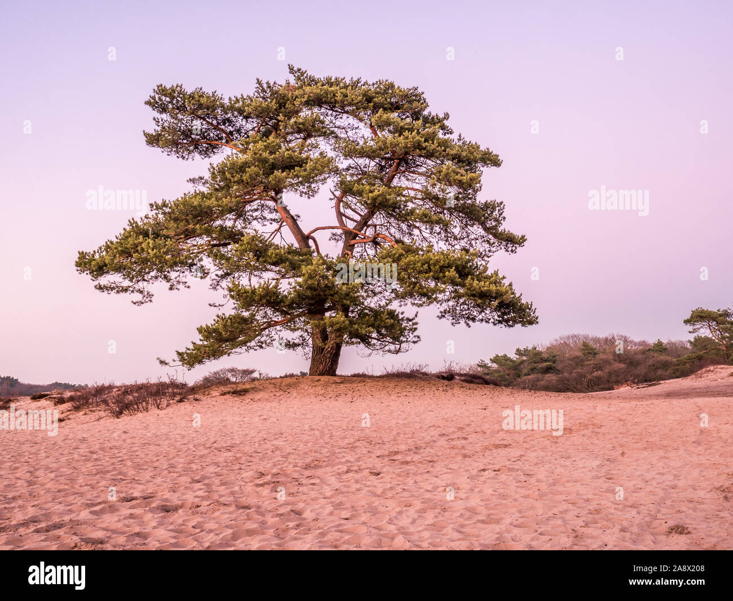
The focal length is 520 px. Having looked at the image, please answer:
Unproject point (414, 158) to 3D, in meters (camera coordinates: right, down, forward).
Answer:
(1.90, -5.64, 20.81)

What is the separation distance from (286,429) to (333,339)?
7489 mm

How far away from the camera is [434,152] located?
1938 centimetres

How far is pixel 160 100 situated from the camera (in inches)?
824

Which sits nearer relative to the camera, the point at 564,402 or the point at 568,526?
the point at 568,526

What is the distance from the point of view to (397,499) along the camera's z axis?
658cm

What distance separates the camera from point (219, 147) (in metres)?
23.2

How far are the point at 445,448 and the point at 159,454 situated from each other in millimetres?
5390

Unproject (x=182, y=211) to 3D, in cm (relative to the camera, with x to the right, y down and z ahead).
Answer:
(-642, -310, 1823)

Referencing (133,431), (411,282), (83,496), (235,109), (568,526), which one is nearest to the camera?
(568,526)

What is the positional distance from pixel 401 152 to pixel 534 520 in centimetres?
1601

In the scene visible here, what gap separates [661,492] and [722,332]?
3317cm

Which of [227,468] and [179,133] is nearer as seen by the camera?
[227,468]

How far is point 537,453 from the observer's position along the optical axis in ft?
31.6

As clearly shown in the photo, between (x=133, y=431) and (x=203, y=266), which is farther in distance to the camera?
(x=203, y=266)

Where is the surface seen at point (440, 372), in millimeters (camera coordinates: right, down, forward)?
(3626, 3543, 25766)

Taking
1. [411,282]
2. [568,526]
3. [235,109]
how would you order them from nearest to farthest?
[568,526] < [411,282] < [235,109]

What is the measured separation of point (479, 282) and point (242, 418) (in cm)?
893

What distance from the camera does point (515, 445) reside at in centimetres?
1036

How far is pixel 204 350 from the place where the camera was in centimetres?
1780

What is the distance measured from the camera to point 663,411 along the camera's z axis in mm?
13914

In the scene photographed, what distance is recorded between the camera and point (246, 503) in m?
6.44

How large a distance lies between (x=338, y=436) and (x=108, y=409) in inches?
431
